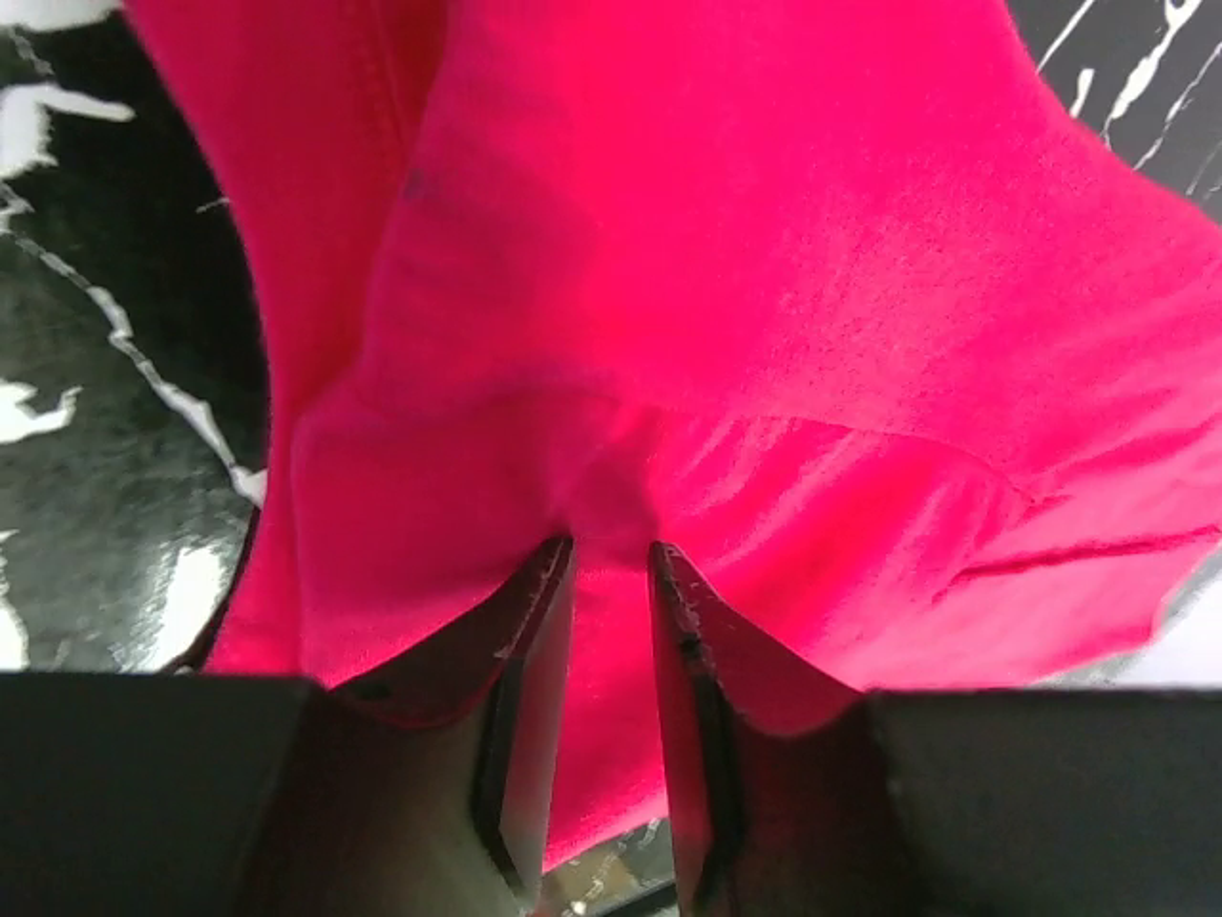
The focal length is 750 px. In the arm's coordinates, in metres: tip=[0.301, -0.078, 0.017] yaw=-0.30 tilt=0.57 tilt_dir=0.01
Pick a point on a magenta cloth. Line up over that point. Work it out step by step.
Magenta cloth: pixel (764, 287)
Going straight down, the gripper lands at: (603, 561)
Offset right in the image ≈ 0.033 m
Offset up in the image ≈ 0.052 m
Image right, in the arm's axes = (cos(yaw), sin(yaw)) = (cos(-0.30), sin(-0.30)) = (0.955, -0.296)
Image up, in the arm's axes = (-sin(yaw), cos(yaw)) = (0.296, 0.955)
Move = offset right * image right + offset up * image up = 0.033 * (0.955, -0.296) + 0.052 * (0.296, 0.955) = (0.047, 0.040) m
Target = tip + move = (0.301, -0.078) + (0.047, 0.040) = (0.348, -0.038) m
Length of the move = sqrt(0.047^2 + 0.040^2) = 0.062 m
Lined up already (within 0.02 m)? 0.062 >= 0.02, so no
